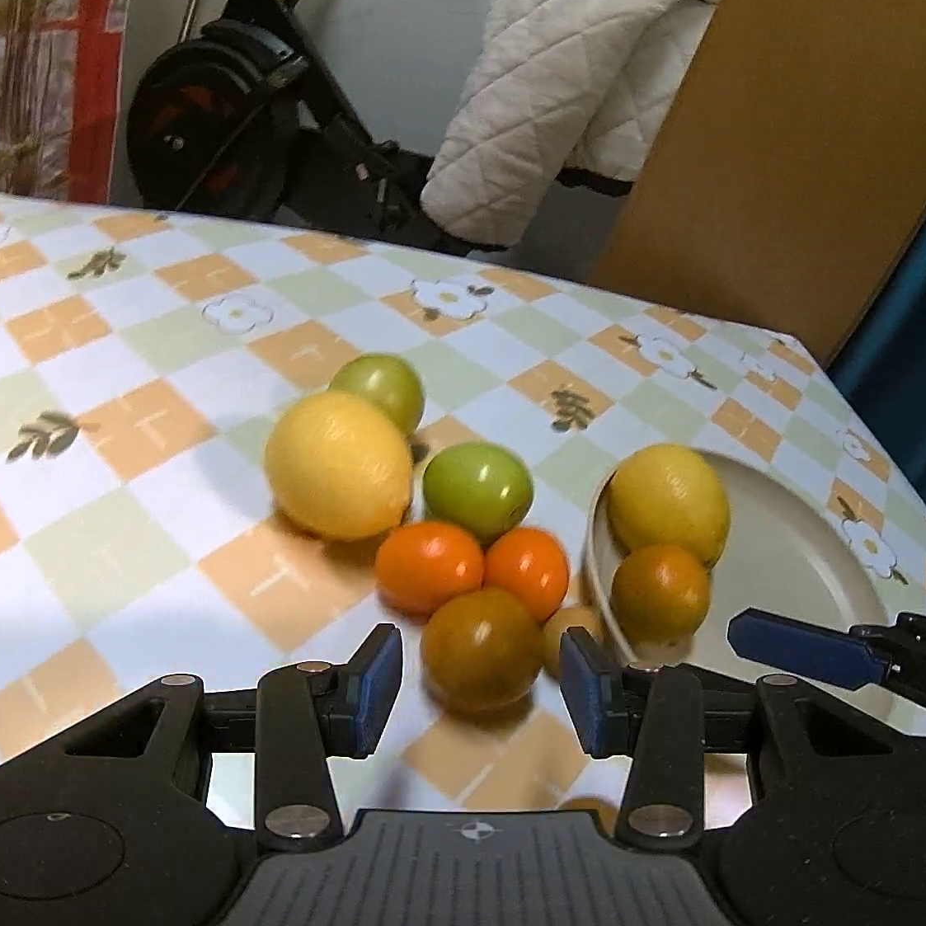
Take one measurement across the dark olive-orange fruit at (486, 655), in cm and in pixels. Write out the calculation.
Physical size ≈ 4.5 cm
Edge pixels: (420, 655), (544, 655)
Size in the image = 544 − 420 = 124 px
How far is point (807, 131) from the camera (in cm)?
50.2
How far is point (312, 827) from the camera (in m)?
0.058
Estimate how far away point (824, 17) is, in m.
0.413
